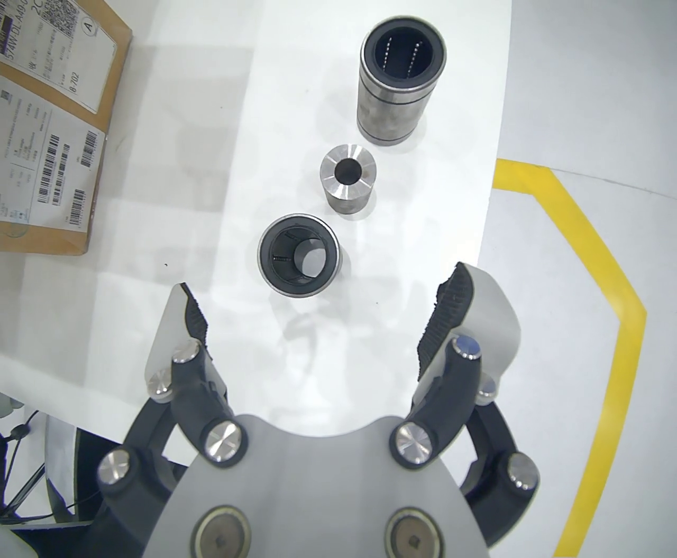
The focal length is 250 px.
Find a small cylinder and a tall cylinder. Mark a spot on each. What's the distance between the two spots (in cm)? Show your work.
Small cylinder: at (348, 179), depth: about 17.3 cm
Tall cylinder: at (398, 90), depth: about 14.4 cm
Offset in the image plane: about 5.2 cm
Depth offset = 17.3 - 14.4 = 2.9 cm
Distance = sqrt(offset in the image plane^2 + depth offset^2) = sqrt(5.2^2 + 2.9^2) = 6.0 cm
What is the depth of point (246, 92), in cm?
22.5
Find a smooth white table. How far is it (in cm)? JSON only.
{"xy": [174, 221], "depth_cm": 23.4}
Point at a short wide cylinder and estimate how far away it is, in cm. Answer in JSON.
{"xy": [300, 255], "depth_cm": 21.8}
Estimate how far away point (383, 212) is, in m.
0.214
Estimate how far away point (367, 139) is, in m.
0.213
